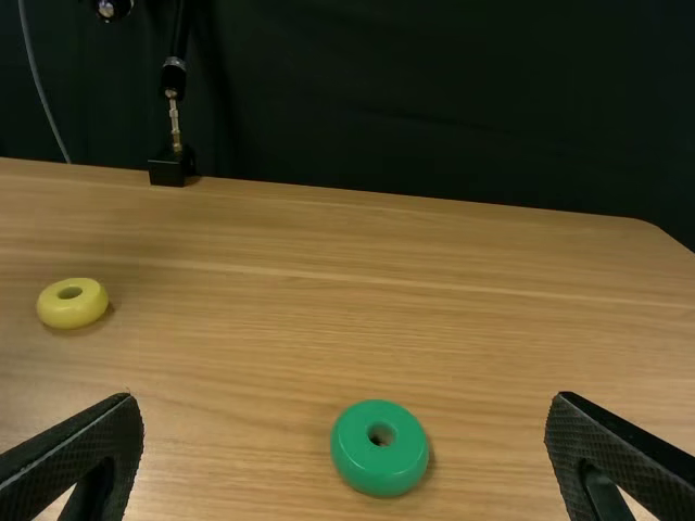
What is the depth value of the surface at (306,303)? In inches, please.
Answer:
14.9 inches
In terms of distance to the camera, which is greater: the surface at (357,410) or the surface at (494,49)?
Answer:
the surface at (494,49)
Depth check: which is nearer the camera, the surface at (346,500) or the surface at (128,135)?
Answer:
the surface at (346,500)
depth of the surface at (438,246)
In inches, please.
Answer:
19.4 inches
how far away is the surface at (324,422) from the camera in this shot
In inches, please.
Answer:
10.8 inches
